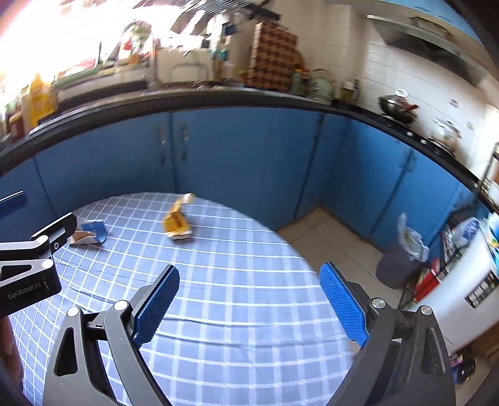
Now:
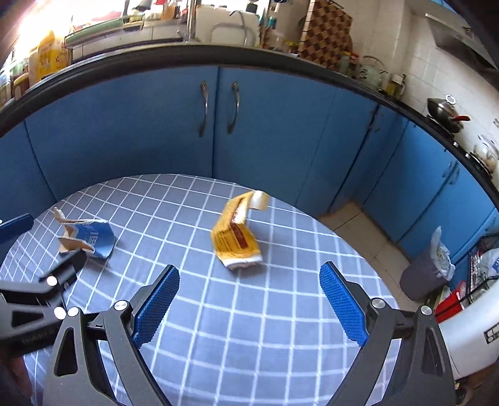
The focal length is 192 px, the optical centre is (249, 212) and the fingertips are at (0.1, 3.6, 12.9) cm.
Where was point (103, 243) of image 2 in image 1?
[100, 234]
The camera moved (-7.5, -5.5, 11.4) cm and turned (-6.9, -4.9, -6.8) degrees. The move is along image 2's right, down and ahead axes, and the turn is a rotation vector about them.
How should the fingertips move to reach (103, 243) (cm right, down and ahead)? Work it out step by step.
Match in image 1: (100, 234)
Lens distortion: too large to triangulate
Depth: about 15.9 cm
Right of the camera: about -15.5 cm
Down from the camera: about 3.2 cm
Offset = (right, down, depth) - fingertips = (-15.5, 3.2, 15.9) - (0.1, 3.6, 12.9) = (-15.6, -0.4, 3.0) cm
Between the fingers? no
